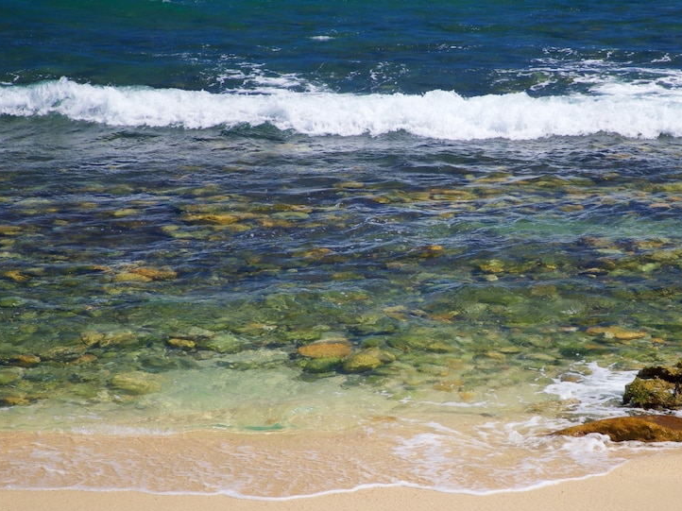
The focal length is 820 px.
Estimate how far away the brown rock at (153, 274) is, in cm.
670.7
